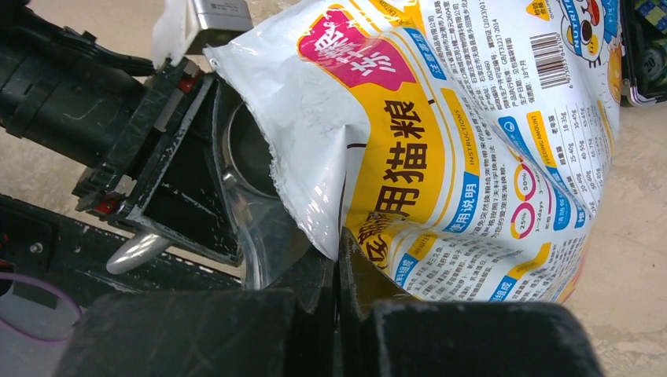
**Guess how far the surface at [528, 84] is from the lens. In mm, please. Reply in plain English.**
The depth of the surface at [528, 84] is 178 mm.

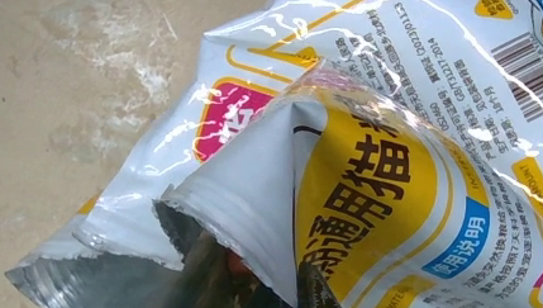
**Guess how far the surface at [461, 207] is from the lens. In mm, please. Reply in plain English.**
The depth of the surface at [461, 207] is 158 mm.

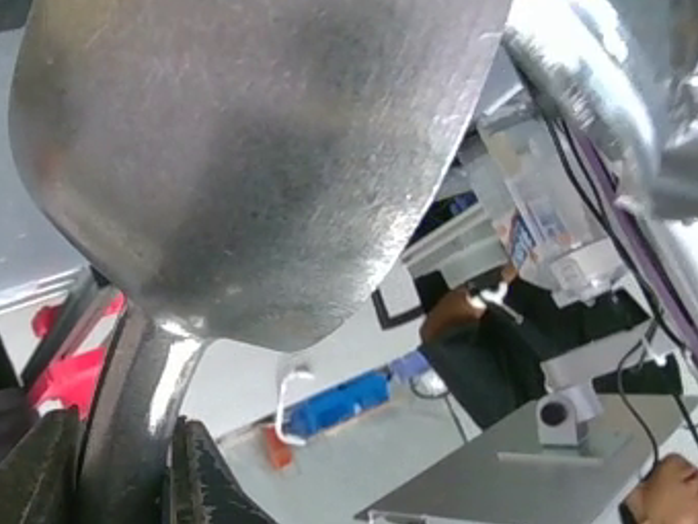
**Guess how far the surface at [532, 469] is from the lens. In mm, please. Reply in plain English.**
The depth of the surface at [532, 469] is 863 mm.

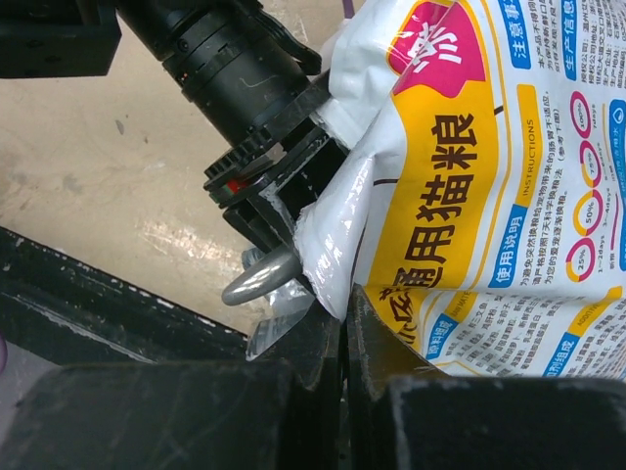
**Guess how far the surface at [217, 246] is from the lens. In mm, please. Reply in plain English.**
The depth of the surface at [217, 246] is 410 mm.

